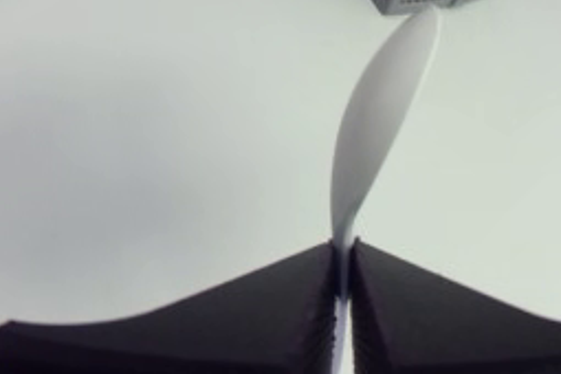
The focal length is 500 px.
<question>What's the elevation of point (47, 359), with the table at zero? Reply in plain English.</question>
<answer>Measured up from the table, point (47, 359) is at 8.9 inches.</answer>
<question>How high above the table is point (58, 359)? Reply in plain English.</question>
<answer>Relative to the table, the height of point (58, 359) is 8.9 inches.</answer>
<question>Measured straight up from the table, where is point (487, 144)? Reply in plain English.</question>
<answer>Point (487, 144) is 0.0 inches above the table.</answer>
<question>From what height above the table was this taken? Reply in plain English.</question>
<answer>The camera is 10.7 inches above the table.</answer>
